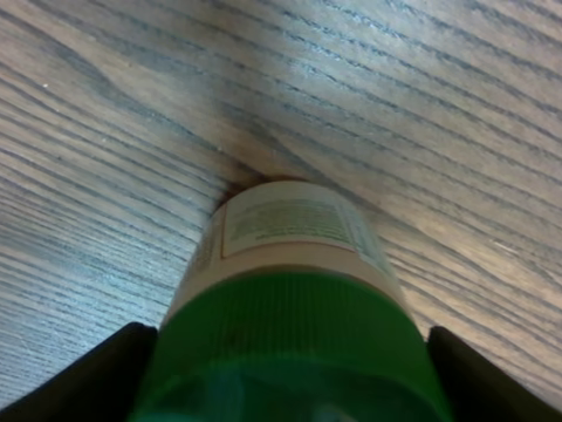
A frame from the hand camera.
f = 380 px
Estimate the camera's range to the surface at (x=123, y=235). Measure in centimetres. ~14.2 centimetres
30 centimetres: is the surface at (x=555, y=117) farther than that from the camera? no
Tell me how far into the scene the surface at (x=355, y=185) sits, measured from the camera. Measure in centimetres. ~14.3 centimetres
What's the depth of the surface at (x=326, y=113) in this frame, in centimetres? ~13.2 centimetres
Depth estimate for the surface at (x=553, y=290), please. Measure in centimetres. ~16.8 centimetres
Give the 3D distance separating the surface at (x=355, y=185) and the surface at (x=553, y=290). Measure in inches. ~4.2 inches
